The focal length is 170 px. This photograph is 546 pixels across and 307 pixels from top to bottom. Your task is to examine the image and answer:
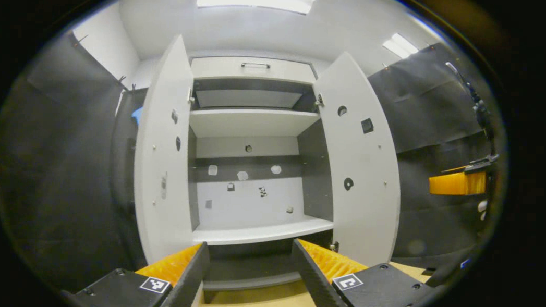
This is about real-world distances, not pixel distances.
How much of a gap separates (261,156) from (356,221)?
1.592ft

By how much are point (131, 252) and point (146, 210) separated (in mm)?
971

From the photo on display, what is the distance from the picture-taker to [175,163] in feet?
0.980

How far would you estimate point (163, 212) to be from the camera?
0.204 m

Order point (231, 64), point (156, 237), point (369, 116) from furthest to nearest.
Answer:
point (231, 64)
point (369, 116)
point (156, 237)

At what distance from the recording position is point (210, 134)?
64.7 centimetres

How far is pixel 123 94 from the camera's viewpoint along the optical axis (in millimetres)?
729

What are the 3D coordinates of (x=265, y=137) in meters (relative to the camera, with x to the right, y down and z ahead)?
(-0.034, -0.083, 0.749)

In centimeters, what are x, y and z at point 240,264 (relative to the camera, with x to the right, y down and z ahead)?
(-11.4, 49.0, 50.5)

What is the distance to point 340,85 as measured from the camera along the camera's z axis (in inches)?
17.62

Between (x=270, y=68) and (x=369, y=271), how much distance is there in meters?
0.675

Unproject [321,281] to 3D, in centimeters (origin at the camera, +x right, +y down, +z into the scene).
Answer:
(3.4, 8.6, 7.0)

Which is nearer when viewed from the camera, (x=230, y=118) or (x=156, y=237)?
(x=156, y=237)

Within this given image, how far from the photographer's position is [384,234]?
10.74 inches

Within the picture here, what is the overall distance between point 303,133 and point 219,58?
1.637 feet

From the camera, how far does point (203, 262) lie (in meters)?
0.107

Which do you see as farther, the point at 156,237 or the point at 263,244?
the point at 263,244

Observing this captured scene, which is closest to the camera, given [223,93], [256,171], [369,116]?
[369,116]

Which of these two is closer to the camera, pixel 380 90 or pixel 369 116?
pixel 369 116

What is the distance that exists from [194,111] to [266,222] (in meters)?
0.573

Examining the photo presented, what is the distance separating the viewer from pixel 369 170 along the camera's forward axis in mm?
357

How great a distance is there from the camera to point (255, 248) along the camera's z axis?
610mm

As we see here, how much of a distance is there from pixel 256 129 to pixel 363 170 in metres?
0.438
